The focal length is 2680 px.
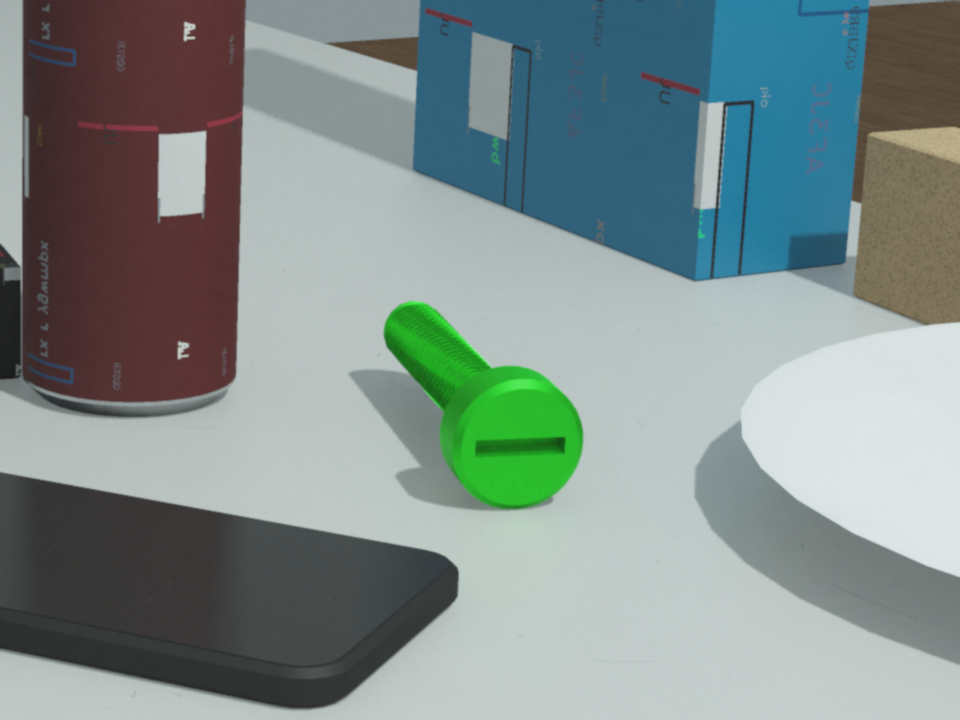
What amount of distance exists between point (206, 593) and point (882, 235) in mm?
325

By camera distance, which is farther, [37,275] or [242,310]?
[242,310]

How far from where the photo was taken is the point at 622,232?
83.2cm

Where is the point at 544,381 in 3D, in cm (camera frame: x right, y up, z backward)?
(1.4, -0.5, -59.2)

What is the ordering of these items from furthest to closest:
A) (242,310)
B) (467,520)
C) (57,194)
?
(242,310), (57,194), (467,520)

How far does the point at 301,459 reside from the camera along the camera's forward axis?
2.047 ft

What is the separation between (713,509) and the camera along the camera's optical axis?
60.4 cm

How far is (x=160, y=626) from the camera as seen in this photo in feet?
1.64

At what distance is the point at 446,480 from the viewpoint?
2.016ft

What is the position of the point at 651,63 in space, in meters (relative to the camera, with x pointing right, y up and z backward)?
(0.052, 0.090, -0.810)

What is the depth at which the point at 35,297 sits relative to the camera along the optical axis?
64.6 centimetres

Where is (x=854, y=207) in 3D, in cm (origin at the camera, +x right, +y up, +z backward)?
(12.8, 5.2, -91.4)

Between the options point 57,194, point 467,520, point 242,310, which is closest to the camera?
point 467,520

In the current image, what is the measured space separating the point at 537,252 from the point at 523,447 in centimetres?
23.8

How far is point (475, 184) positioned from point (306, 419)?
0.26 m

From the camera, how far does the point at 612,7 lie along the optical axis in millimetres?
824

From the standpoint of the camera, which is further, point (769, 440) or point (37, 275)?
point (37, 275)

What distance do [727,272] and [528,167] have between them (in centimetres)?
9.4

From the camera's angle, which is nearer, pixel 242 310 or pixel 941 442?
pixel 941 442

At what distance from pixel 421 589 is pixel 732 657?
6.2 cm

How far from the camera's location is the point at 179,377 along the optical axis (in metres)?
0.65

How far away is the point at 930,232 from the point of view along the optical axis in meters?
0.76
